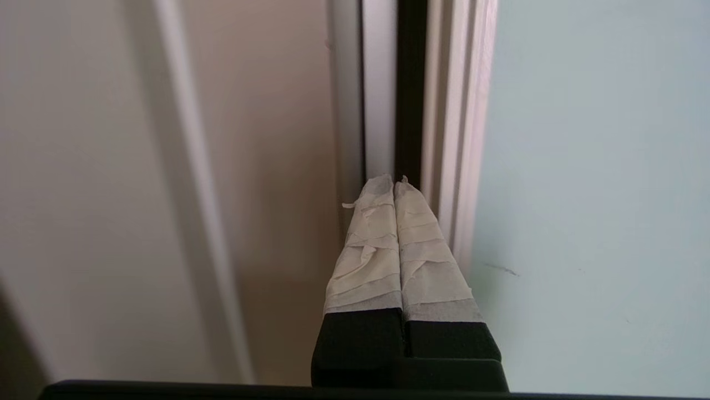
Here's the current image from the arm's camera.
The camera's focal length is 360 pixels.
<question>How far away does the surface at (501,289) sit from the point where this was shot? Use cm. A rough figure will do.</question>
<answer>17 centimetres</answer>
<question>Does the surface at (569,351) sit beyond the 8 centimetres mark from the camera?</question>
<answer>yes</answer>
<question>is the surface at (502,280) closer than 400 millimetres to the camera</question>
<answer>yes</answer>
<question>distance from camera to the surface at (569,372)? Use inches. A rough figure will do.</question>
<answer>7 inches</answer>
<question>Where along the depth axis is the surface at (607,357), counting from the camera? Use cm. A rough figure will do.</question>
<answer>18 centimetres</answer>
